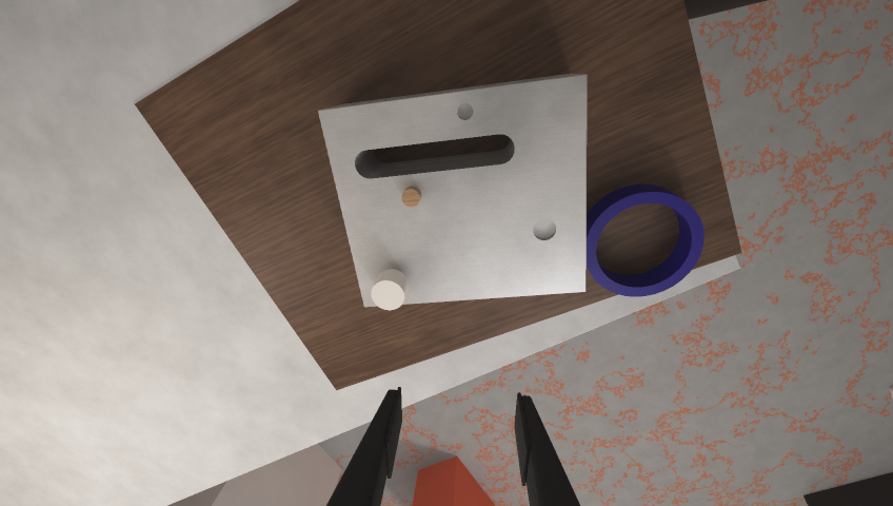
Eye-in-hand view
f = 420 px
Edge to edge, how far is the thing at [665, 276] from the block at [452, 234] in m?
0.006 metres

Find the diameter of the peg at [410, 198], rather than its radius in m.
0.014 metres

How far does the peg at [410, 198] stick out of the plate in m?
0.008 metres

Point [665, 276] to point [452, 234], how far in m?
0.192 metres

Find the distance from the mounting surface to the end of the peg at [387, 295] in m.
0.020 metres

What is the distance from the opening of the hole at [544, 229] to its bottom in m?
0.004 metres

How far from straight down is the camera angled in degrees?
24°

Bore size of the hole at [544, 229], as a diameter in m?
0.017 metres

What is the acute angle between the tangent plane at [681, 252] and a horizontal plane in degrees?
90°

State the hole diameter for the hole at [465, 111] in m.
0.011 metres

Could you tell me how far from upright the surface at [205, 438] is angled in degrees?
90°

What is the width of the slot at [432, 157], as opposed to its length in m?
0.021 metres

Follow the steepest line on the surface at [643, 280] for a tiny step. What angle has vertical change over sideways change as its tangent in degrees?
89°

